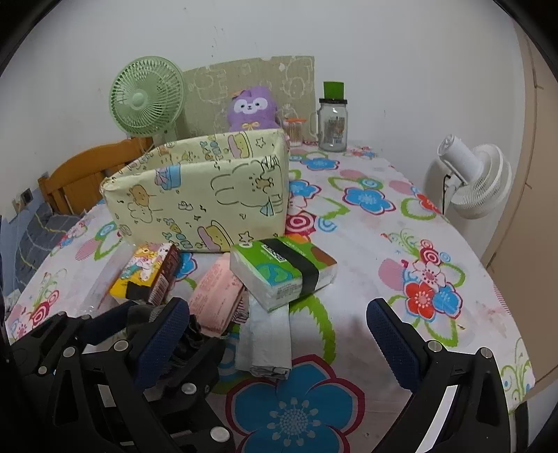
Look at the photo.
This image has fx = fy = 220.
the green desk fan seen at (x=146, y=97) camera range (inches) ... 13.4
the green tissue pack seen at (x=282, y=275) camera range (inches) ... 5.5
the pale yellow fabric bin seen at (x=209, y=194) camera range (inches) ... 6.8
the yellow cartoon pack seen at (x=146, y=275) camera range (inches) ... 6.6
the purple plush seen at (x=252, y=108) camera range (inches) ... 18.9
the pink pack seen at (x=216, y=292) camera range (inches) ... 6.6
